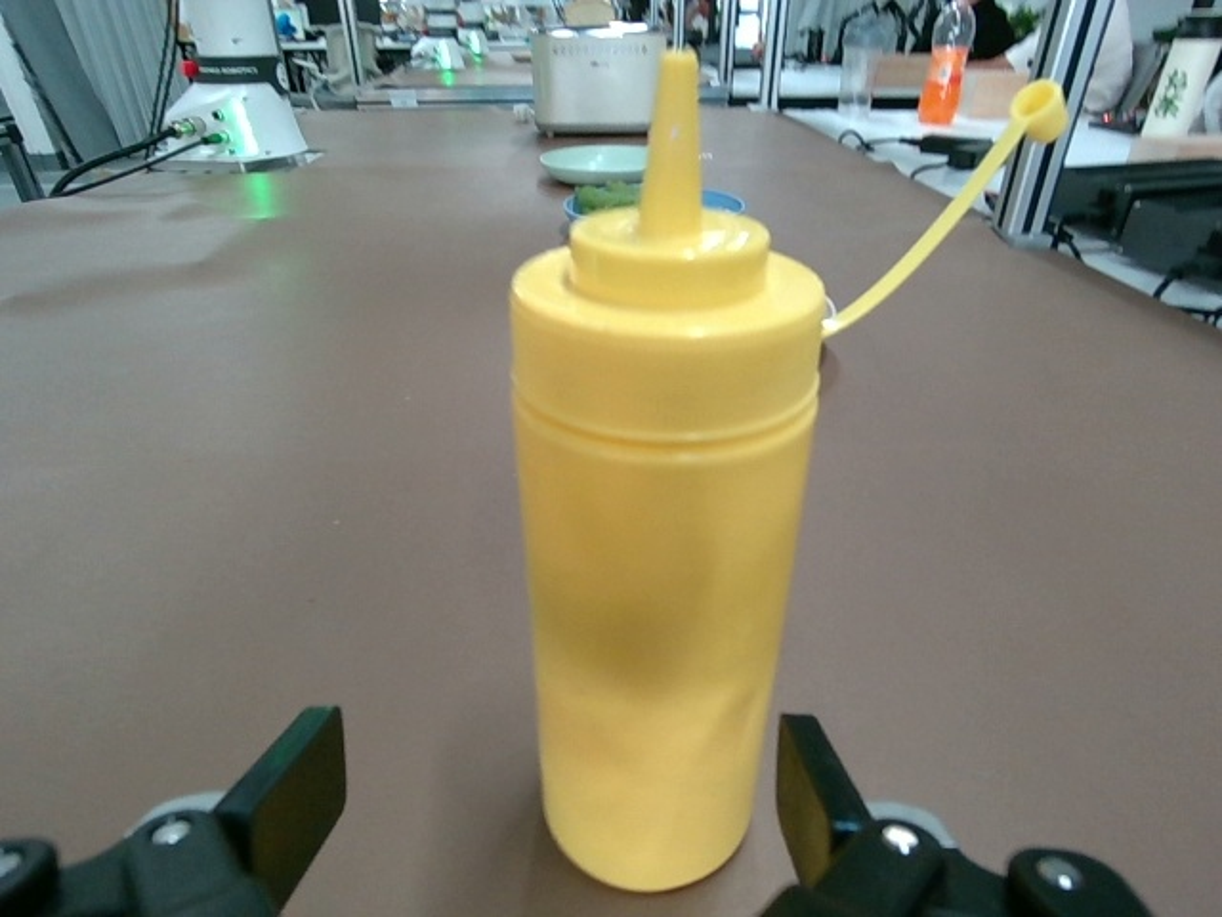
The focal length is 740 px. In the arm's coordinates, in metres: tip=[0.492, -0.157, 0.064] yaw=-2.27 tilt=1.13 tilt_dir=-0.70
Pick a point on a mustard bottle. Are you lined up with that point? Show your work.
Mustard bottle: pixel (669, 335)
Going straight down, the gripper lands at: (577, 866)
Gap right in the image: about 0.021 m
Gap up in the image: about 0.002 m
Image right, in the arm's axes = (cos(yaw), sin(yaw)) = (cos(-2.27), sin(-2.27)) = (-0.644, -0.765)
Image up, in the arm's axes = (-sin(yaw), cos(yaw)) = (0.765, -0.644)
Move = gap right * image right + gap up * image up = 0.021 * (-0.644, -0.765) + 0.002 * (0.765, -0.644) = (-0.012, -0.017) m
New position = tip + move = (0.492, -0.157) + (-0.012, -0.017) = (0.480, -0.174) m
Length of the move = sqrt((-0.012)^2 + (-0.017)^2) = 0.021 m
Lined up (within 0.02 m)? 0.021 >= 0.02, so no
